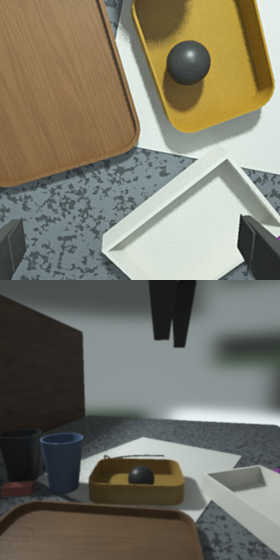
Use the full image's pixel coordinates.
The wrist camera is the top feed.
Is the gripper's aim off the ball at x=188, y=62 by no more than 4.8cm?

No.

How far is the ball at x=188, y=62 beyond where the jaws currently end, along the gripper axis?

Approximately 9in.

